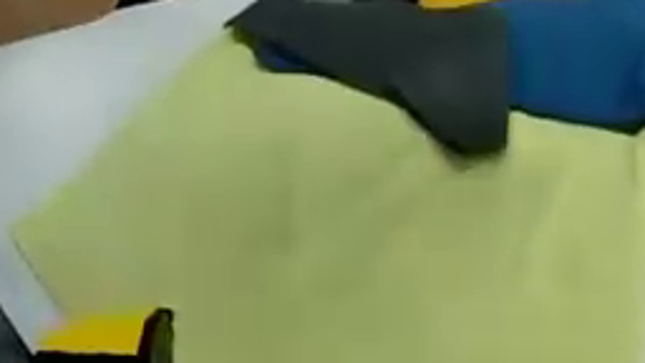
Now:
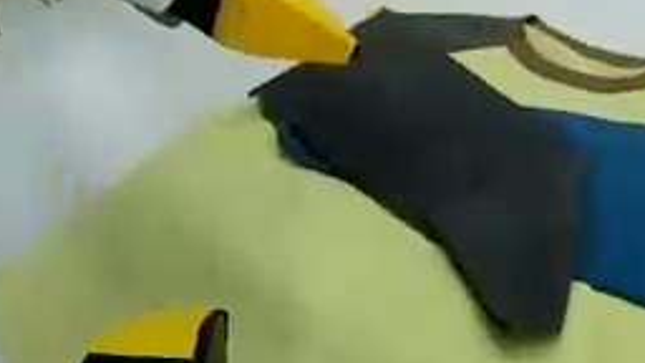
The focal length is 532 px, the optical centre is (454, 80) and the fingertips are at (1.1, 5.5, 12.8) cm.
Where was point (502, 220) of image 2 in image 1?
[446, 74]
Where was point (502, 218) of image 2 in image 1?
[446, 73]
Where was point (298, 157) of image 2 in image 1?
[273, 66]
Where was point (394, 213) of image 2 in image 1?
[357, 88]
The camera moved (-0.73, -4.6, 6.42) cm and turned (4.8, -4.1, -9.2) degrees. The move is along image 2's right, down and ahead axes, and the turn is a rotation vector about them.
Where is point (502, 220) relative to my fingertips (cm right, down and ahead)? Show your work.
Same point in image 1: (446, 74)
Lens distortion: small
With the camera's turn undone = (446, 74) rotated by (-4.8, 4.1, 9.2) degrees = (481, 120)
Shift in y = 120 - 220 = -100 px
Pixels from centre = 120 - 80 = 40 px
Depth = (focal length * move down - pixels from centre * move ahead) / shift = (532 * (-4.6) - 40 * 6.42) / (-100) = (-2447.2 - 256.8) / (-100) = -2704 / (-100) = 27.0 cm
Right of the camera ≈ 2.5 cm
Down from the camera ≈ 7.3 cm
From the fingertips = (right, down, depth) - fingertips = (2.5, 7.3, 27.0) - (1.1, 5.5, 12.8) = (1.4, 1.8, 14.2) cm
If I closed now, would that point be between the fingertips? no
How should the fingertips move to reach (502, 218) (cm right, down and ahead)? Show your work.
Same point in image 1: (446, 73)
Lens distortion: small
With the camera's turn undone = (446, 73) rotated by (-4.8, 4.1, 9.2) degrees = (482, 119)
Shift in y = 119 - 218 = -99 px
Pixels from centre = 119 - 80 = 39 px
Depth = (focal length * move down - pixels from centre * move ahead) / shift = (532 * (-4.6) - 39 * 6.42) / (-99) = (-2447.2 - 250.38) / (-99) = -2697.58 / (-99) = 27.2 cm
Right of the camera ≈ 2.5 cm
Down from the camera ≈ 7.3 cm
From the fingertips = (right, down, depth) - fingertips = (2.5, 7.3, 27.2) - (1.1, 5.5, 12.8) = (1.4, 1.8, 14.4) cm
If I closed now, would that point be between the fingertips? no
